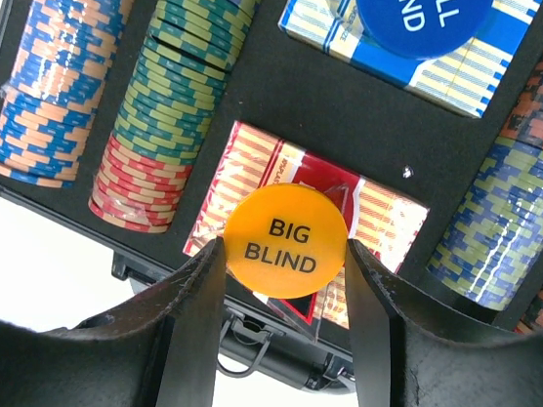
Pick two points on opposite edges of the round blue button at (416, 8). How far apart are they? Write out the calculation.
True size ≈ 4.6 cm
Edge pixels: (358, 8), (489, 8)
Size in the image = 489 − 358 = 131 px
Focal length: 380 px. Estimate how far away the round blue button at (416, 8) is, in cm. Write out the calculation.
Distance = focal length × true size ÷ size in the image = 380 × 4.6 ÷ 131 = 13.3 cm
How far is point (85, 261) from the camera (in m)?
0.244
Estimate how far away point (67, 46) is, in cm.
15.6
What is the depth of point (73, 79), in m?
0.161
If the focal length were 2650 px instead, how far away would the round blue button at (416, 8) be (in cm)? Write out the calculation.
Distance = focal length × true size ÷ size in the image = 2650 × 4.6 ÷ 131 = 93.1 cm
